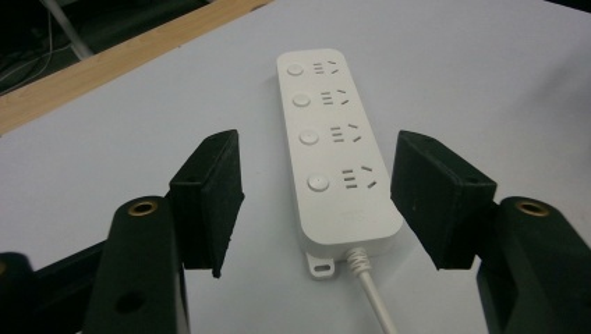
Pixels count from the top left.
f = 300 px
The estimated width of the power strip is 6.8 cm.
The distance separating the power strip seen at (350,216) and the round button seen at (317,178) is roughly 3.6 cm.
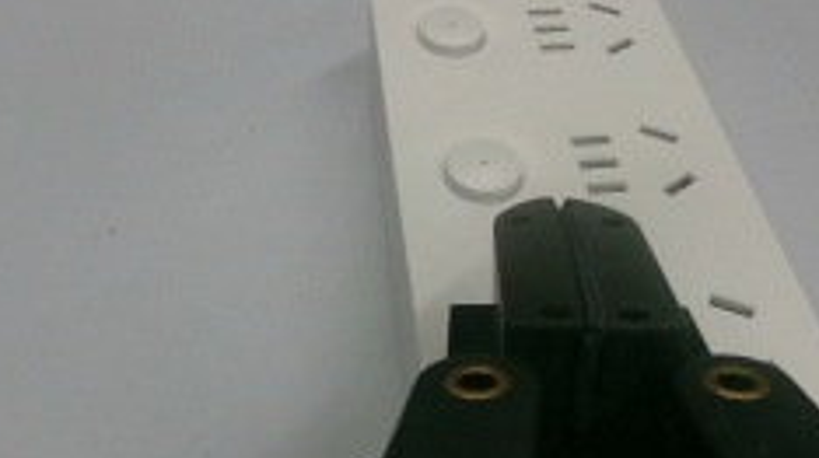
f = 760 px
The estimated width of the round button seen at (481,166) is 1.5 cm.
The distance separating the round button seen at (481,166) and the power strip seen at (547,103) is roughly 2.6 cm.
